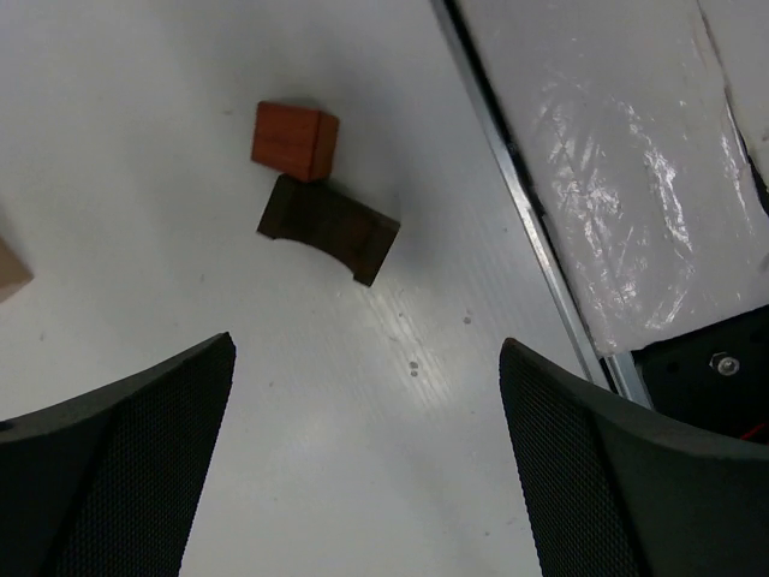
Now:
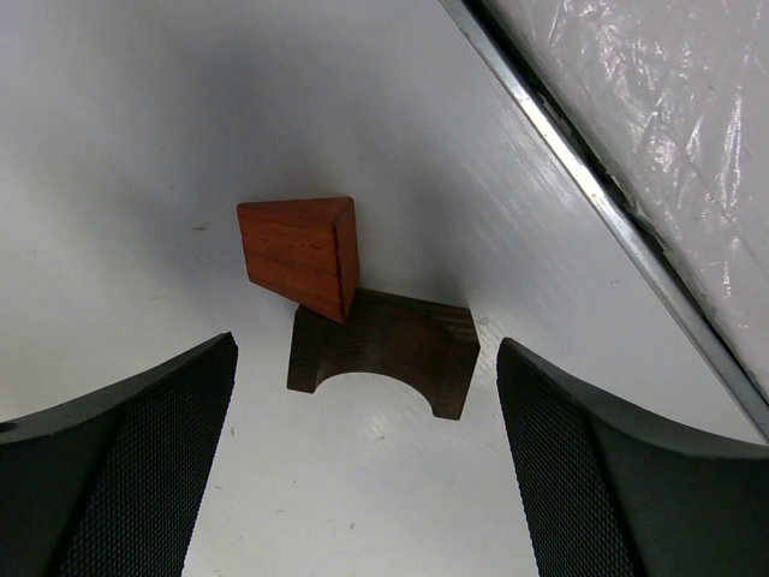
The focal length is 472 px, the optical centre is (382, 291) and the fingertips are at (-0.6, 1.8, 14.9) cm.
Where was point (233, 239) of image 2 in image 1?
[248, 126]
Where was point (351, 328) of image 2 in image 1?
[312, 207]
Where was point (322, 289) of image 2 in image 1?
[301, 158]
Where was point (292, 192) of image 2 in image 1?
[299, 104]
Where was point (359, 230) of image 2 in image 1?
[338, 142]
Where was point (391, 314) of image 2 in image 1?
[343, 209]
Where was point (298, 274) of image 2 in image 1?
[287, 149]
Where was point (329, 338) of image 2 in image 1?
[295, 205]
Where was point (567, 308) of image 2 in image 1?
[469, 244]
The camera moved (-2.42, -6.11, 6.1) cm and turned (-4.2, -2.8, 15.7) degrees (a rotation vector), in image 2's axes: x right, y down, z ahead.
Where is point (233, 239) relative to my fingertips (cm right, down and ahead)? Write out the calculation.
In image 1: (248, 126)
Lens distortion: small
With the camera's turn undone = (248, 126) rotated by (4.2, 2.8, -15.7) degrees = (225, 130)
Parallax in y = 130 - 239 = -109 px
Pixels from centre = 130 - 291 = -161 px
Depth = (focal length * move down - pixels from centre * move ahead) / parallax = (472 * (-6.11) - (-161) * 6.1) / (-109) = (-2883.92 - (-982.1)) / (-109) = -1901.82 / (-109) = 17.4 cm
Right of the camera = (x - centre x) * depth / focal length = (233 - 382) * 17.4 / 472 = -5.5 cm
Down from the camera = (y - centre y) * depth / focal length = (239 - 291) * 17.4 / 472 = -1.9 cm
Offset = (right, down, depth) - fingertips = (-5.5, -1.9, 17.4) - (-0.6, 1.8, 14.9) = (-4.9, -3.7, 2.5) cm
Between the fingers? no
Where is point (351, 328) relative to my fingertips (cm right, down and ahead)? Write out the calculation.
In image 1: (312, 207)
Lens distortion: small
With the camera's turn undone = (312, 207) rotated by (4.2, 2.8, -15.7) degrees = (309, 191)
Parallax in y = 191 - 328 = -137 px
Pixels from centre = 191 - 291 = -100 px
Depth = (focal length * move down - pixels from centre * move ahead) / parallax = (472 * (-6.11) - (-100) * 6.1) / (-137) = (-2883.92 - (-610)) / (-137) = -2273.92 / (-137) = 16.6 cm
Right of the camera = (x - centre x) * depth / focal length = (351 - 382) * 16.6 / 472 = -1.1 cm
Down from the camera = (y - centre y) * depth / focal length = (328 - 291) * 16.6 / 472 = 1.3 cm
Offset = (right, down, depth) - fingertips = (-1.1, 1.3, 16.6) - (-0.6, 1.8, 14.9) = (-0.5, -0.5, 1.7) cm
Between the fingers? maybe
